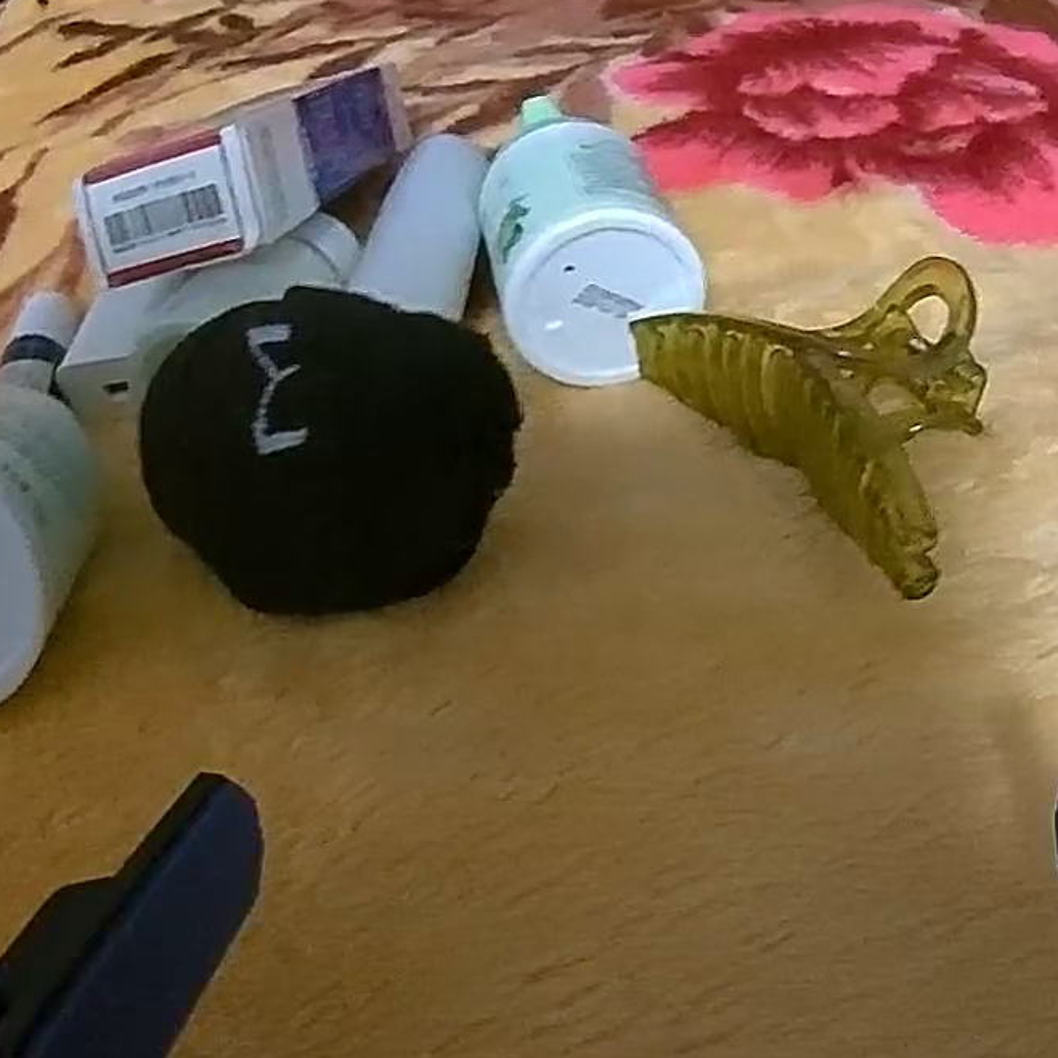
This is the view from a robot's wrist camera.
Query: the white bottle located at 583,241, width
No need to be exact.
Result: 0.04m
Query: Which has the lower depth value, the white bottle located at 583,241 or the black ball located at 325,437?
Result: the black ball
